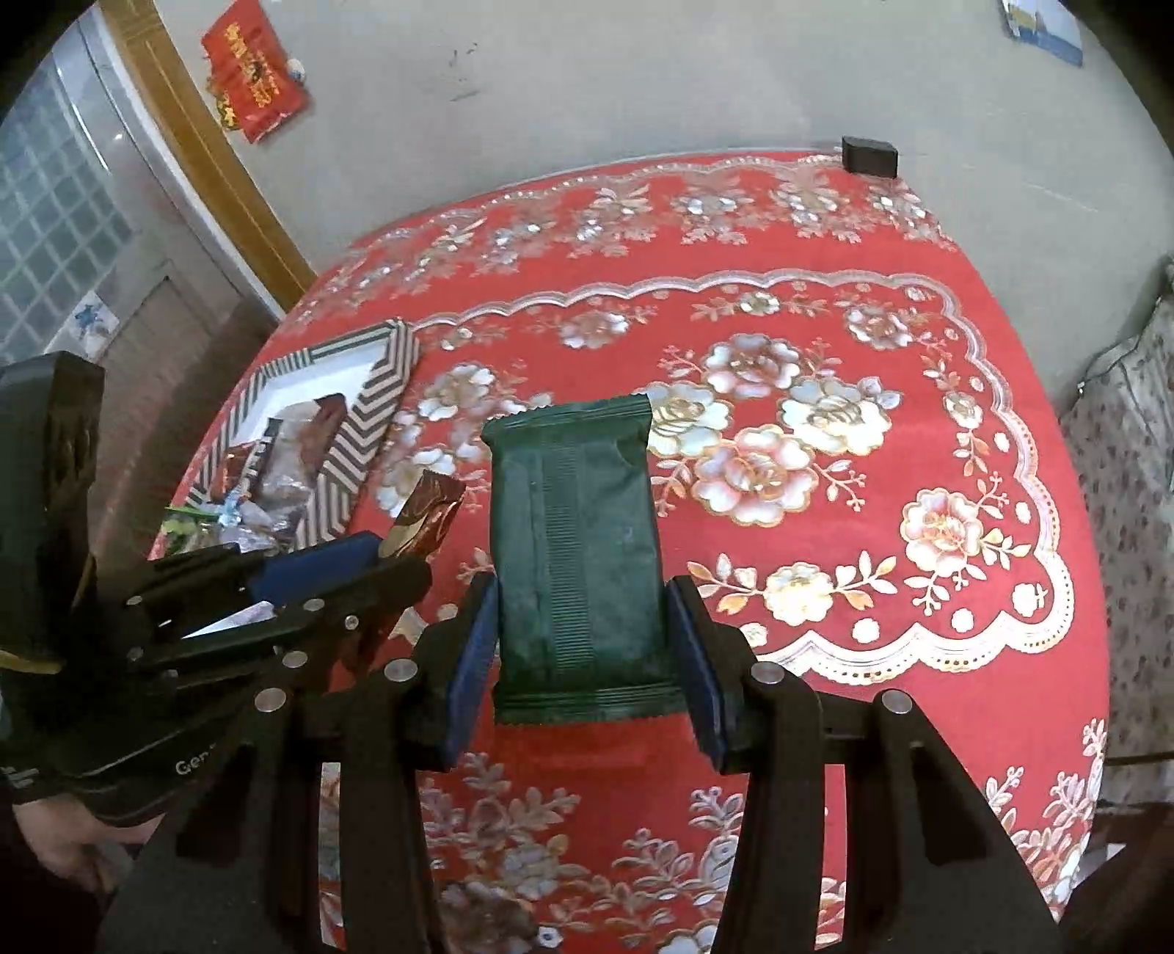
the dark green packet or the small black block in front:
The dark green packet
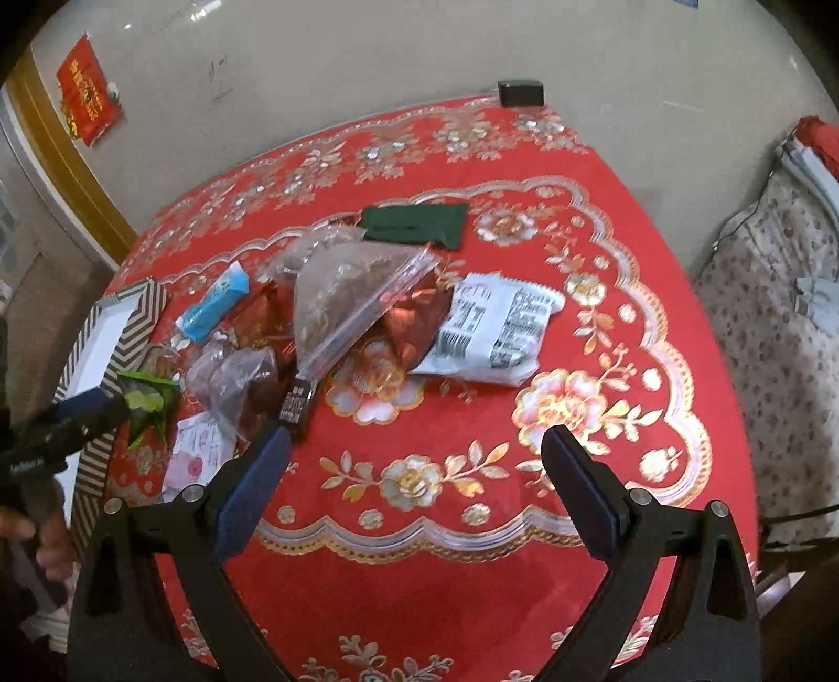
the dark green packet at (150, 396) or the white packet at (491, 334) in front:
The white packet
